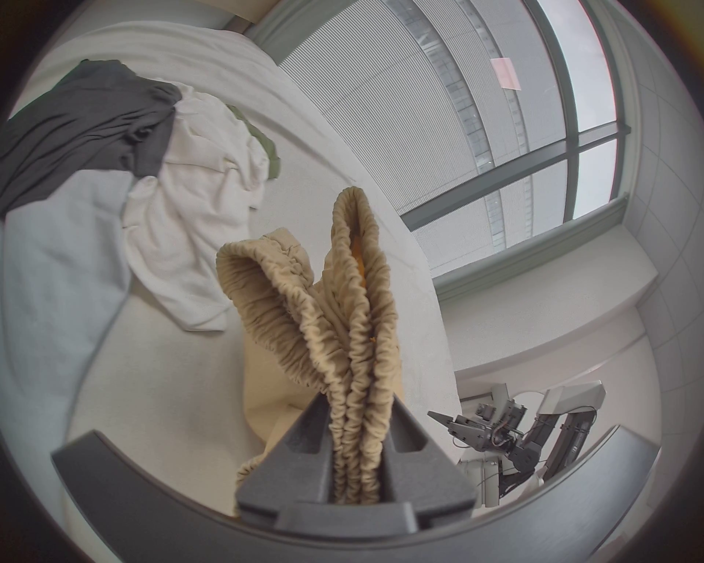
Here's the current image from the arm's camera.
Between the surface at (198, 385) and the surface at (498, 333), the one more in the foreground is the surface at (198, 385).
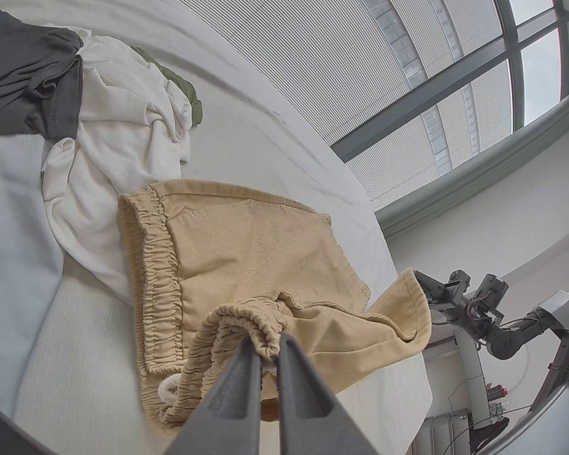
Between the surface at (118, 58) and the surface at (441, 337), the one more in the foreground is the surface at (118, 58).
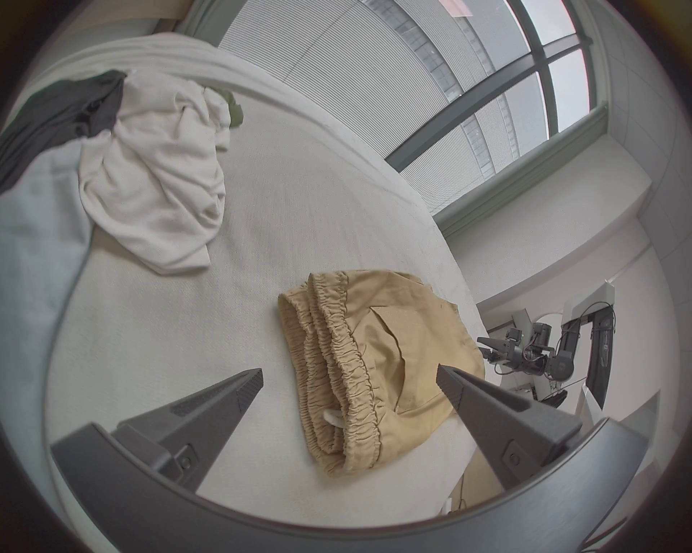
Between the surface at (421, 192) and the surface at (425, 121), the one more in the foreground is the surface at (425, 121).
